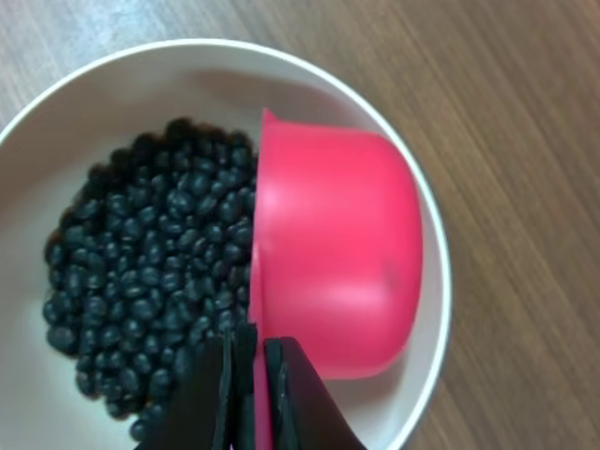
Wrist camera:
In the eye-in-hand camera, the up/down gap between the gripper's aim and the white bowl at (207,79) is 29 mm up.
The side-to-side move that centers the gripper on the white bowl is 19 mm left.
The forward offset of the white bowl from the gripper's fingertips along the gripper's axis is 122 mm.
